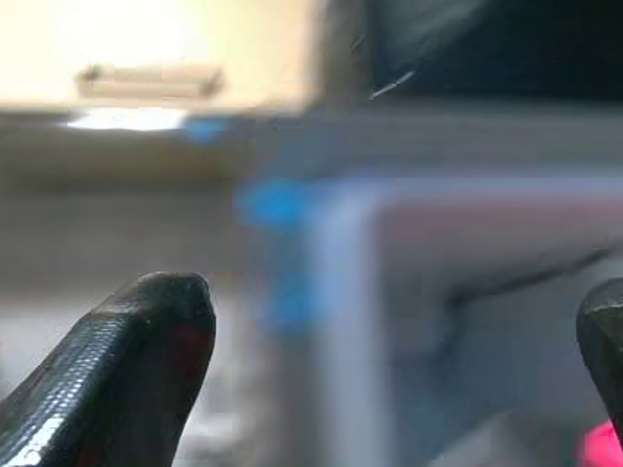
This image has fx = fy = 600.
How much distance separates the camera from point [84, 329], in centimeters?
About 7.3 cm
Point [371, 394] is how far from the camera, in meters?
About 0.182 m
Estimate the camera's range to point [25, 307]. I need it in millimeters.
About 907 mm
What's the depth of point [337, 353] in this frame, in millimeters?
About 181 mm
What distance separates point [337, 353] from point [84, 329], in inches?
About 4.6 in
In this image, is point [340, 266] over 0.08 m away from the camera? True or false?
True
